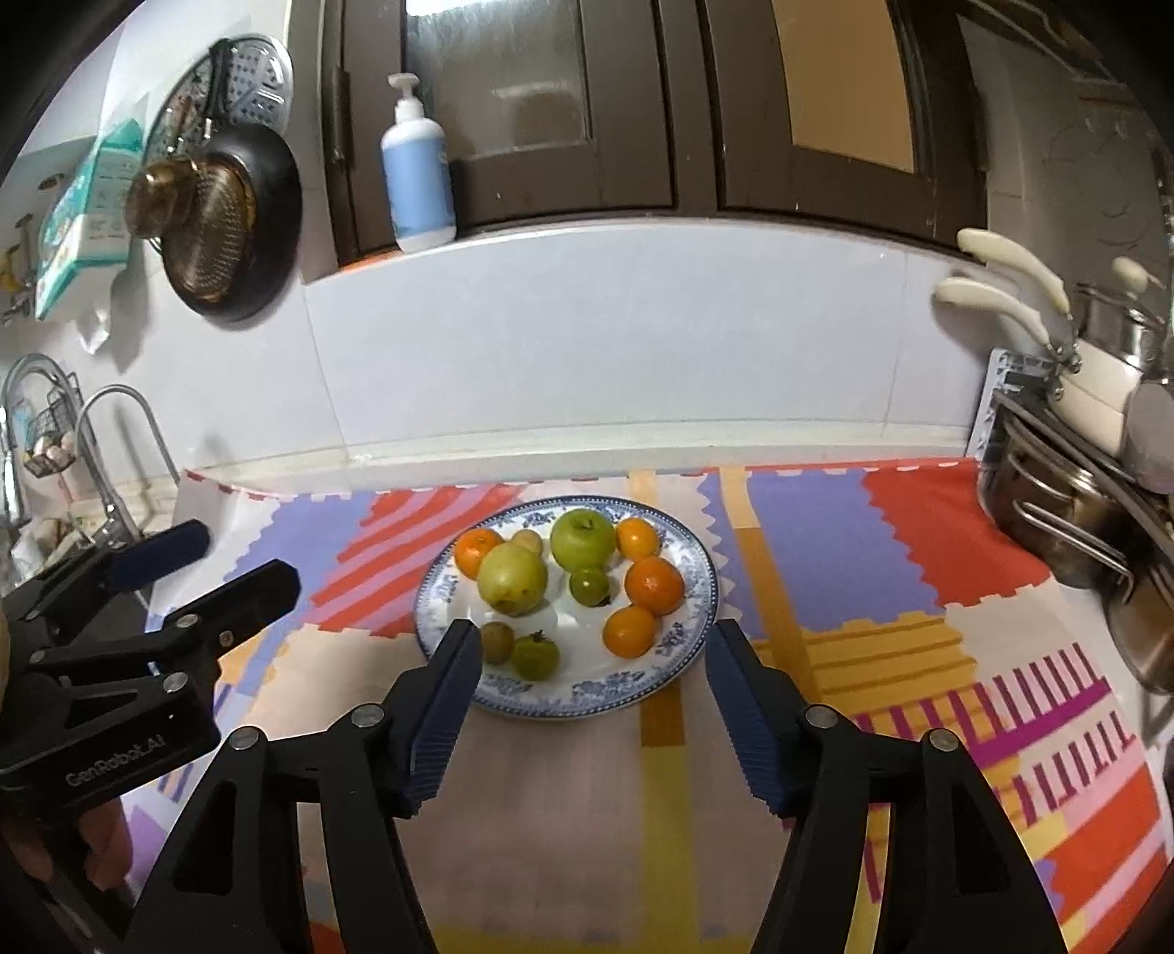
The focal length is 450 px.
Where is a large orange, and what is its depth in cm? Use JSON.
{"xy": [470, 548], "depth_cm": 32.9}
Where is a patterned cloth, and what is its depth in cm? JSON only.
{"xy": [617, 833], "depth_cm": 18.2}
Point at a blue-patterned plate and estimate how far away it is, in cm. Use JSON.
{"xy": [593, 680], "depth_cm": 25.6}
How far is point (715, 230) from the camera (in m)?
0.316
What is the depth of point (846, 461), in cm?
41.4
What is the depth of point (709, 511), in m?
0.398
